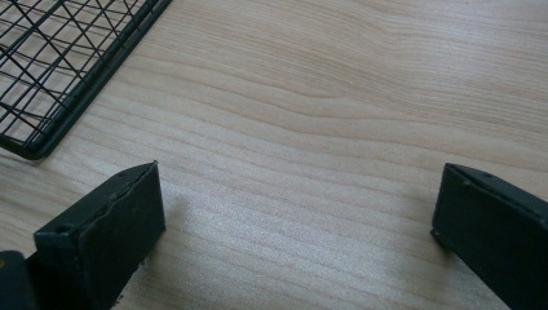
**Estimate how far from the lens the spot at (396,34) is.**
Around 138 millimetres.

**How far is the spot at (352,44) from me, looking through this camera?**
Looks like 134 millimetres.

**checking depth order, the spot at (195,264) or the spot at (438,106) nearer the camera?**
The spot at (195,264) is closer to the camera.

